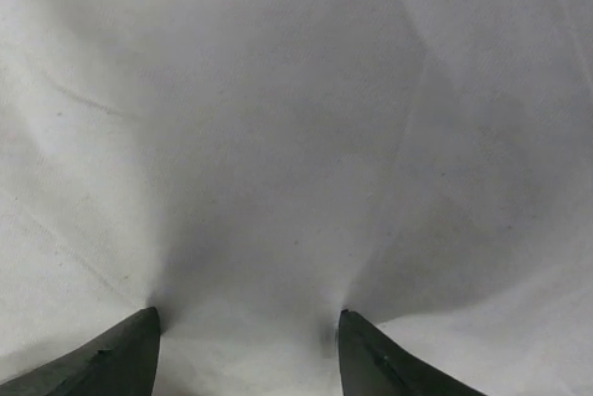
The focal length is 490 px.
What's the spacing between the jaw tips and the fabric near (247, 152)? (Unit: centimetres) Digits only. Answer: 5.4
